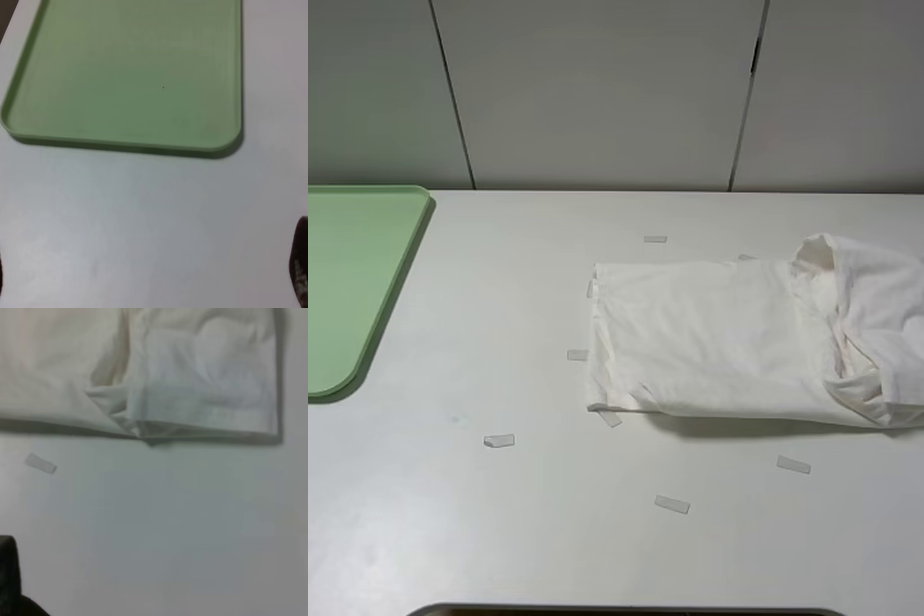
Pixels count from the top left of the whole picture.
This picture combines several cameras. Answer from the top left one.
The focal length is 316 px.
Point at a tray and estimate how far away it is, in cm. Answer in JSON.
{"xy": [126, 71], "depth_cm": 37.8}
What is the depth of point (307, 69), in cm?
35.8
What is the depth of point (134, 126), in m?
0.341
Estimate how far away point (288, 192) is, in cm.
29.4
